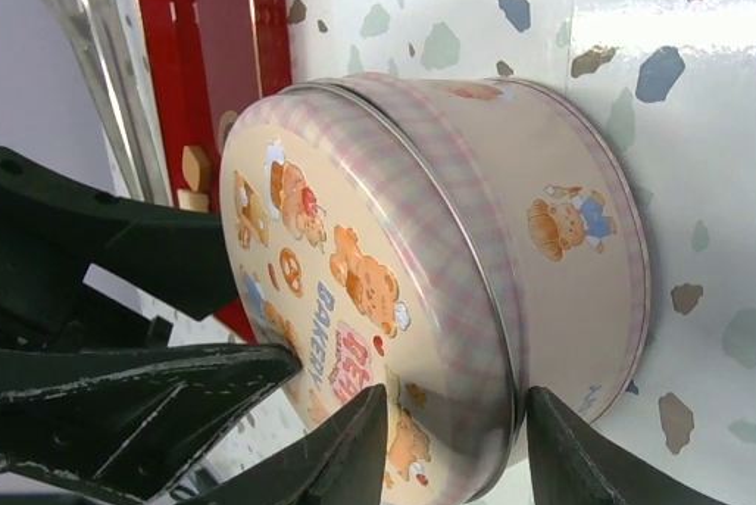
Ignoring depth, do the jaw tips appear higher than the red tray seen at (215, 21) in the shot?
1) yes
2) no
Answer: 2
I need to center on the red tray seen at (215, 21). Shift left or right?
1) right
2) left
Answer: 2
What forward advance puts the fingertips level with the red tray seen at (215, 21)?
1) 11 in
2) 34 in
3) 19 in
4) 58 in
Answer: 1
